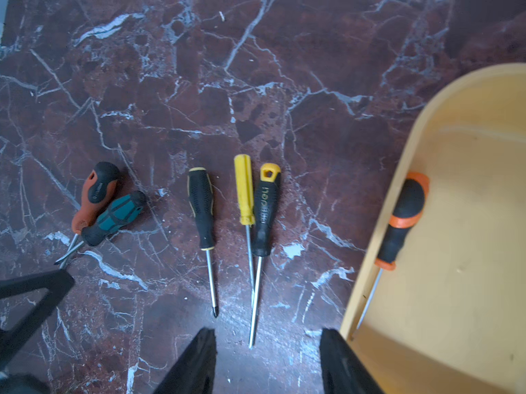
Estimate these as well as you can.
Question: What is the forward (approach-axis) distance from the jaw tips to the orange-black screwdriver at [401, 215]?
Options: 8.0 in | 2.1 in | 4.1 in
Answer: 4.1 in

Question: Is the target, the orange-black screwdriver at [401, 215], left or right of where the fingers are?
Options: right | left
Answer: right

